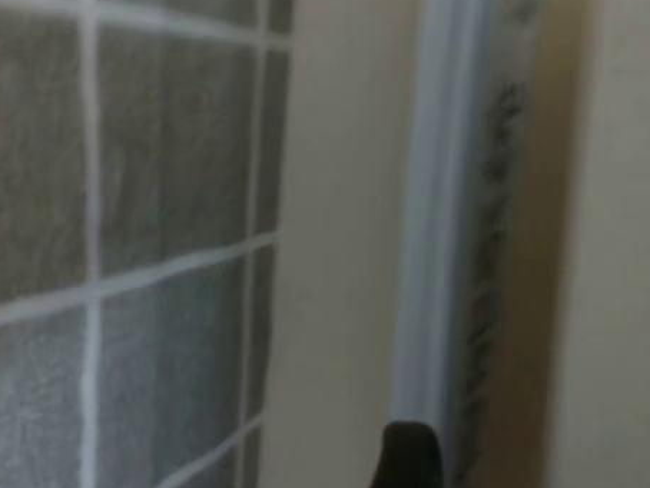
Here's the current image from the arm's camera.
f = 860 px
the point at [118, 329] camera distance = 5.5 inches
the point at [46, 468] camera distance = 5.0 inches
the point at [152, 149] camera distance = 5.6 inches
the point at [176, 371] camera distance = 6.1 inches
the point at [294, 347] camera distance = 7.5 inches
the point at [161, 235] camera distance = 5.8 inches
